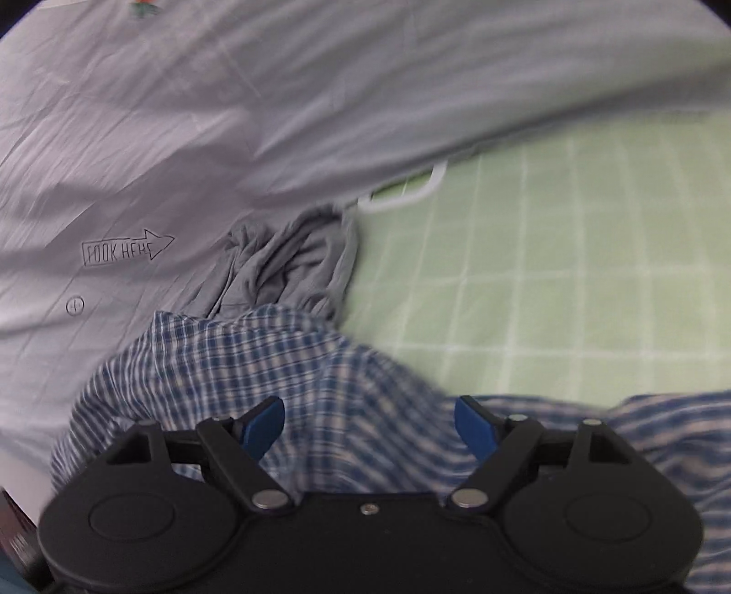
Query: Point (659,377) further away than point (327,212)?
Result: no
Query: Find the distance between the green grid mat at (548,283) and the camera.
Result: 7.2 inches
Query: What's the 3D distance the green grid mat at (548,283) to point (315,209)?
Result: 8.5 inches
Query: I'm wondering how far the crumpled grey garment at (293,261) is from point (327,212).
Result: 2.3 inches
Query: What's farther from the viewpoint: the crumpled grey garment at (293,261) or point (552,163)?
Result: the crumpled grey garment at (293,261)
